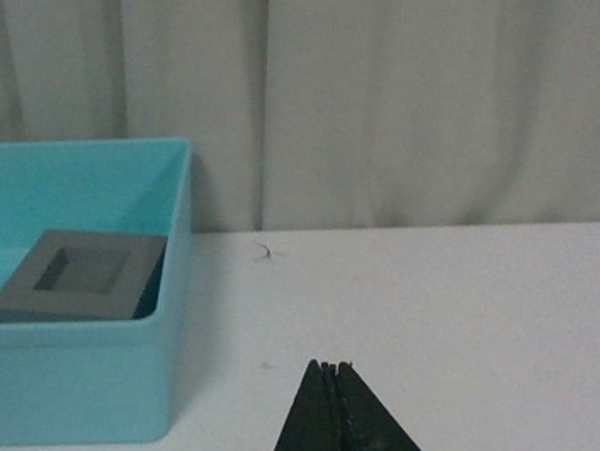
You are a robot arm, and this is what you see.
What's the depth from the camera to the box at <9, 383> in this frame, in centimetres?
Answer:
37.0 centimetres
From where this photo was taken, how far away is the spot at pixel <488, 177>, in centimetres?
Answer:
62.1 centimetres
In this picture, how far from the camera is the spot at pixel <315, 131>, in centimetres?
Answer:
56.5 centimetres
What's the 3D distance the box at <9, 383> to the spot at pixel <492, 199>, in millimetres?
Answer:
445 millimetres
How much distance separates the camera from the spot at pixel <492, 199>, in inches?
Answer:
25.0 inches
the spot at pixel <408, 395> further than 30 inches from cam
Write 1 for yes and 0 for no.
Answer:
0
